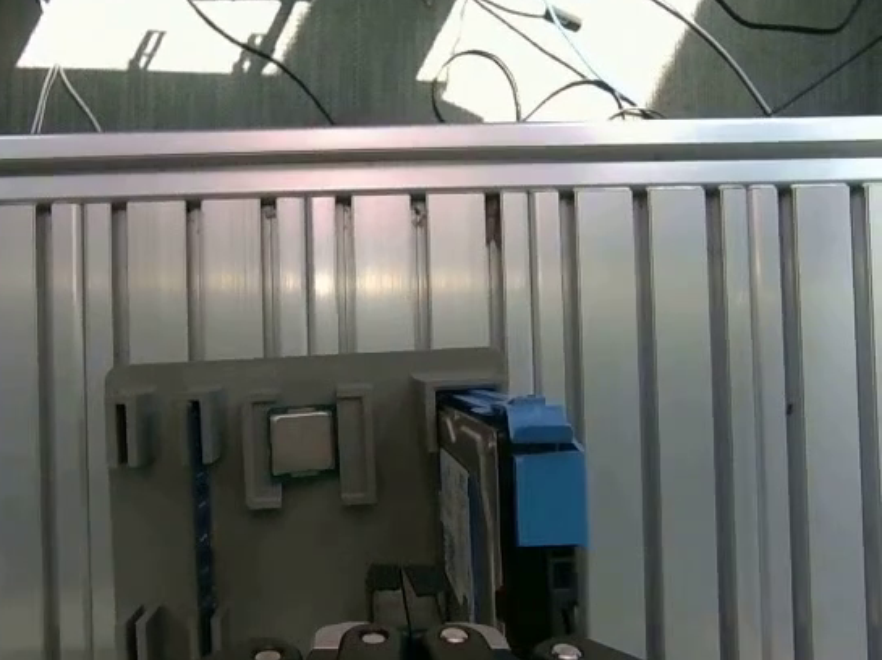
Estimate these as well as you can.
**Question:** Looking at the small chip, how wide is it in centimetres? Roughly is fine. Don't use digits.
**Answer:** three centimetres

**Question:** Which one is farther, camera-wise: the small chip or the disk?
**Answer:** the small chip

